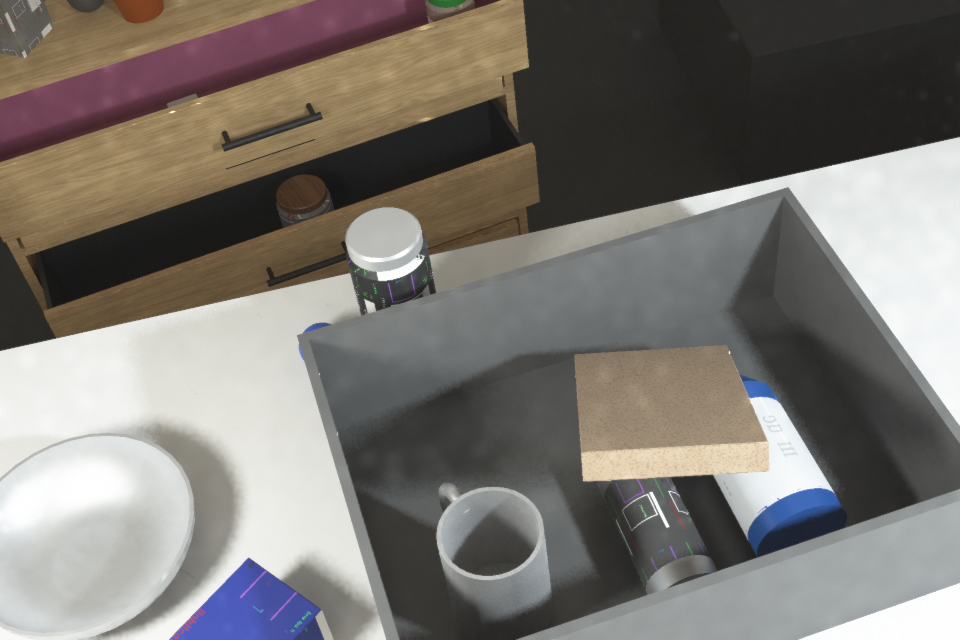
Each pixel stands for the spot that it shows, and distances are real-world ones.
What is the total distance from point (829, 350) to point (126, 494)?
565mm

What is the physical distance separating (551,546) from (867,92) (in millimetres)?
1714

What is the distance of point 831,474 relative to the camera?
97.4 centimetres

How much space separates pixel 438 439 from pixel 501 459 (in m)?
0.055

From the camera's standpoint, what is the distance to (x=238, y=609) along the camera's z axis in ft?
2.925

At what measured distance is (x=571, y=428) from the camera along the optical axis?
102.6cm

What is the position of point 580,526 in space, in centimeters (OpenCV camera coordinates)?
(7.5, 15.5, 96.6)

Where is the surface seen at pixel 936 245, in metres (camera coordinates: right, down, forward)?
(0.396, -0.065, 1.119)

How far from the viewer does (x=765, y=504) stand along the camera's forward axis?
0.892 m

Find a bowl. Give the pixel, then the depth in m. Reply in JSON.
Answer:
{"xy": [90, 535], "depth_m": 1.004}

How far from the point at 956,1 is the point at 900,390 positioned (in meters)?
1.660

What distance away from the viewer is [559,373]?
1.064 m

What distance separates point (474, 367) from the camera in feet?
3.420

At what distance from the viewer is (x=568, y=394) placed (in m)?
1.049

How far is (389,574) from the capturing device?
95.6cm

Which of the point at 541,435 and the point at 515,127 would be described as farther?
the point at 515,127

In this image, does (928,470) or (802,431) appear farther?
(802,431)

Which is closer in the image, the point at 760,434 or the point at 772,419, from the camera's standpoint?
the point at 760,434
